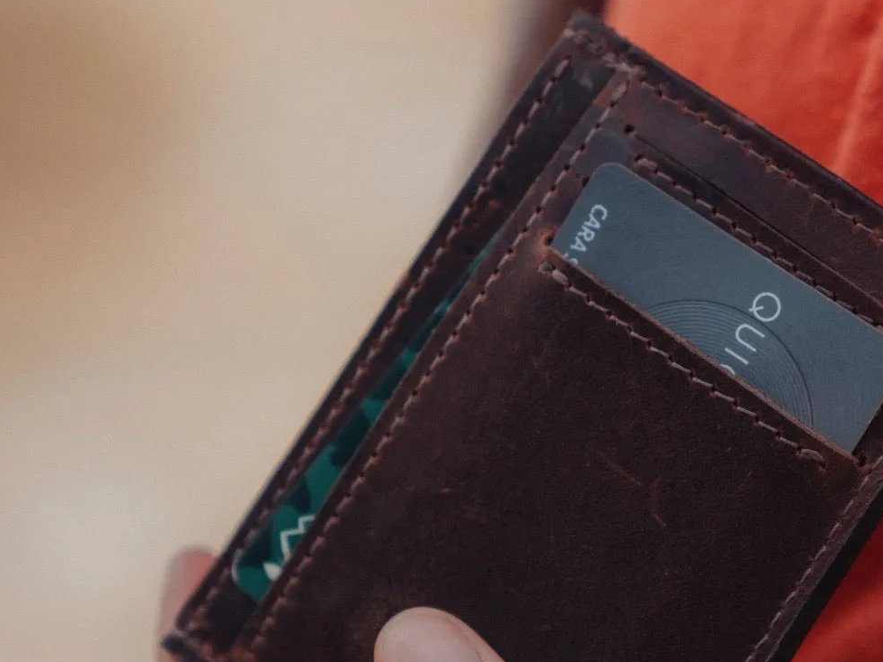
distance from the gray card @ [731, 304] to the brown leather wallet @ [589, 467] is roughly 3.1 centimeters
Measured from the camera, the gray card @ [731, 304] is 23.2 centimeters away.
